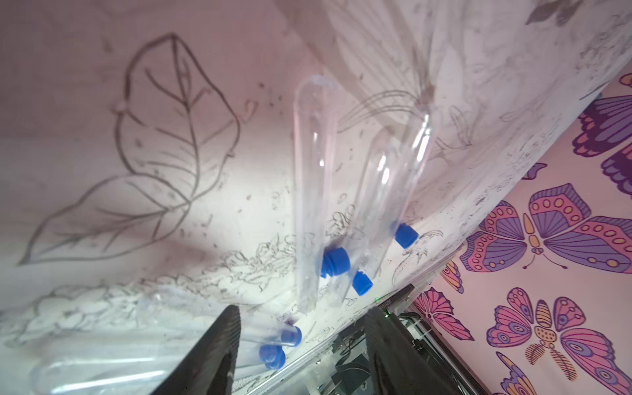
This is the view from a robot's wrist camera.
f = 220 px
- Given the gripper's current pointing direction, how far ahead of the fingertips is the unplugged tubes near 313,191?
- 1.1 in ahead.
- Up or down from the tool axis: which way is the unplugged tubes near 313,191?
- It's up in the gripper's frame.
